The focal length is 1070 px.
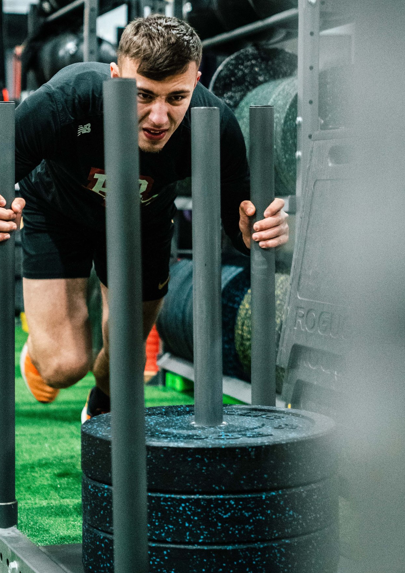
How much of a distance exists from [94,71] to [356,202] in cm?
194

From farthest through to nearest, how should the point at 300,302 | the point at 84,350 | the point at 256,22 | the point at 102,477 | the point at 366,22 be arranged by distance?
the point at 256,22, the point at 84,350, the point at 300,302, the point at 102,477, the point at 366,22

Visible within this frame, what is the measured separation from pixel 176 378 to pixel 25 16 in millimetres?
5486

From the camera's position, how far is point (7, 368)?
199 centimetres

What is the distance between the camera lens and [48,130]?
2.27 metres

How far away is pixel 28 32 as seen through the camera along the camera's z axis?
316 inches

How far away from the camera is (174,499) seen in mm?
1682

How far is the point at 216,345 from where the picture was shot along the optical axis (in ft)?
5.70

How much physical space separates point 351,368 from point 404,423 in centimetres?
7

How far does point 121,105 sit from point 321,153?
1.24m

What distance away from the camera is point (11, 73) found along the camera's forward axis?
9.13 metres

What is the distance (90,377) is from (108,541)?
9.42 ft

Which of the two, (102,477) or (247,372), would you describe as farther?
(247,372)

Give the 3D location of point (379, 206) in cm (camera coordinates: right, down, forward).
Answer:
(7, -3, 44)

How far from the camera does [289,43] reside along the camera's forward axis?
171 inches

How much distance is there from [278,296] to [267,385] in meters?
0.93

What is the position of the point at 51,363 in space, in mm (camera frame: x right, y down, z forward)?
(-414, 209, 2942)

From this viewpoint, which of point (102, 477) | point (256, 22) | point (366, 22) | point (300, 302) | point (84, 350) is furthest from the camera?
point (256, 22)

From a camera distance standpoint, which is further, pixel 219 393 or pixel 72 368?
pixel 72 368

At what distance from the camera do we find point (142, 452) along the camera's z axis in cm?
141

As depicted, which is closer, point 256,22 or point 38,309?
point 38,309

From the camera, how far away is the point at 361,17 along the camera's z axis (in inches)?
17.6

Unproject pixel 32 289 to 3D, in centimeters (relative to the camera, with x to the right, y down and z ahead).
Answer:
(-46, 1, 288)
